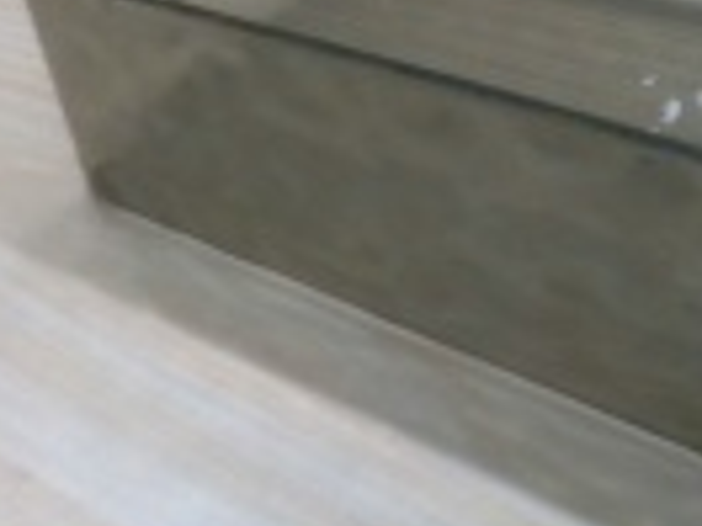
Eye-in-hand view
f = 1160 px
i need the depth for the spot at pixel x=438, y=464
approximately 24.4 centimeters
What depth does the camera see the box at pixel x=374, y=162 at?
approximately 23.2 centimeters
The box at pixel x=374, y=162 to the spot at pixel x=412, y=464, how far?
approximately 6.2 centimeters
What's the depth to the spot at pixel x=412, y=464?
approximately 24.4 centimeters
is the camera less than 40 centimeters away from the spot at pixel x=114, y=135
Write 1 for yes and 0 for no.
1
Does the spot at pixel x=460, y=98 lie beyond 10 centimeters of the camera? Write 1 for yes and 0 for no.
1
